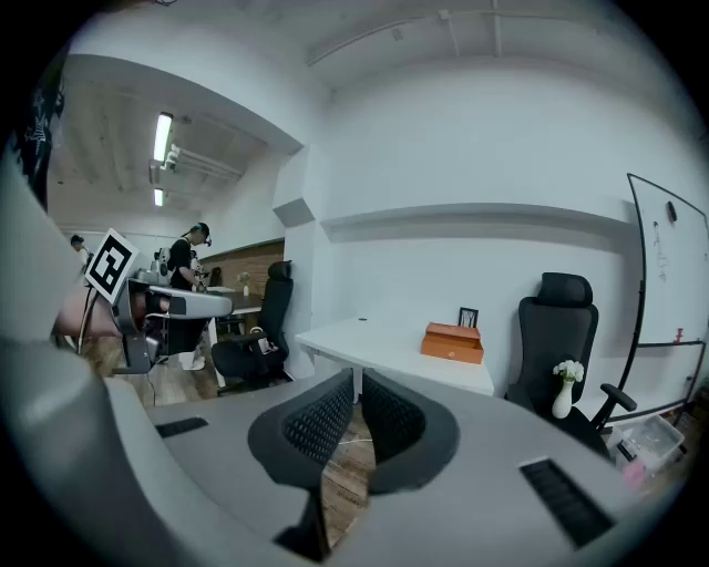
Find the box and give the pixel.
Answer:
(452, 342)

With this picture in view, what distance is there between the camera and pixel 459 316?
1155 millimetres

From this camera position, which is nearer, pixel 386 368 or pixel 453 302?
pixel 386 368

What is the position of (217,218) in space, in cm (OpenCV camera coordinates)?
(-401.9, -189.1, 390.5)

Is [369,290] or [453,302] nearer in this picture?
[453,302]

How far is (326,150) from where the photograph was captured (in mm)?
1624

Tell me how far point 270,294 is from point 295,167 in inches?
55.92

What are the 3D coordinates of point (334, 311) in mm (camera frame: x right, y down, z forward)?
(-232, 306, 1783)

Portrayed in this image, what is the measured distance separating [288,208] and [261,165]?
2.090m

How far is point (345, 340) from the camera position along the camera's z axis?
3.095ft

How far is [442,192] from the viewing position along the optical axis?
3.456ft

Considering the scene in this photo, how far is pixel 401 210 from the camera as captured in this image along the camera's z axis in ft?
4.186

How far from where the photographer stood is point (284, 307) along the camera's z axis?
1546 millimetres

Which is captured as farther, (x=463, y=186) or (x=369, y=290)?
(x=369, y=290)

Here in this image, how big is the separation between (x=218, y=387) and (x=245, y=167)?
14.413ft

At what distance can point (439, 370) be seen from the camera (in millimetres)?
625

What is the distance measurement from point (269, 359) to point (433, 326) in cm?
144.7

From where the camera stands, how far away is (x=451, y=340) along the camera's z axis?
854 millimetres
